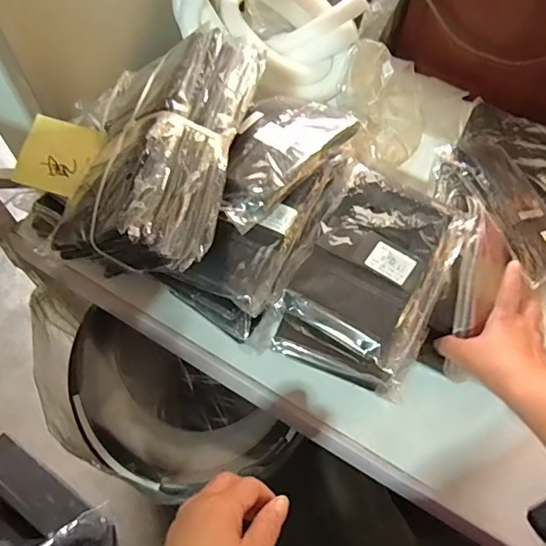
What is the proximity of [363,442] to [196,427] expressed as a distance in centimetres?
51.0

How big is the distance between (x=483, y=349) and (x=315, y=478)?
776 millimetres

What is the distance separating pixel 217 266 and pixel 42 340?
337mm

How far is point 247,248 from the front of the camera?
0.49m

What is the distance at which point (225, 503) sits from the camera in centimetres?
34.5

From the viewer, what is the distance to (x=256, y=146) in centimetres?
53.0

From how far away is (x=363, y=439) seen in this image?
0.52 m

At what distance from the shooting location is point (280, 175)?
49.9cm

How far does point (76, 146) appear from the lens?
55.1cm

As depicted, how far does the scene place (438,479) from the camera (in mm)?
519

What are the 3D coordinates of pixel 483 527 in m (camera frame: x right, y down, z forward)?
(0.206, 0.249, 0.504)

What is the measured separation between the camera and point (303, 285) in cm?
48.8

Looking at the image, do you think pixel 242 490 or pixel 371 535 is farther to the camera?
pixel 371 535

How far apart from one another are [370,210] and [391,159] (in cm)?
18.1

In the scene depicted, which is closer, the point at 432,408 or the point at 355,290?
the point at 355,290

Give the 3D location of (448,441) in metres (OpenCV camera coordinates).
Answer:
(0.181, 0.174, 0.530)

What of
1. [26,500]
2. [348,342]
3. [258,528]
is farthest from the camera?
[26,500]

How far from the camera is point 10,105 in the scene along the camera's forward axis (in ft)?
2.34

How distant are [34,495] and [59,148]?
2.866ft

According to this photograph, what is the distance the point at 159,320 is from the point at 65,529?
2.044 ft

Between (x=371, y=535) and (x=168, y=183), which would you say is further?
(x=371, y=535)

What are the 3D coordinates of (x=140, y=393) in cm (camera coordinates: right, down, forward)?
(-21.4, 19.4, 80.0)

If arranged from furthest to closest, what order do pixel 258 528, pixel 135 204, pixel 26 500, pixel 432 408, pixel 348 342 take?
pixel 26 500 > pixel 432 408 > pixel 348 342 > pixel 135 204 > pixel 258 528
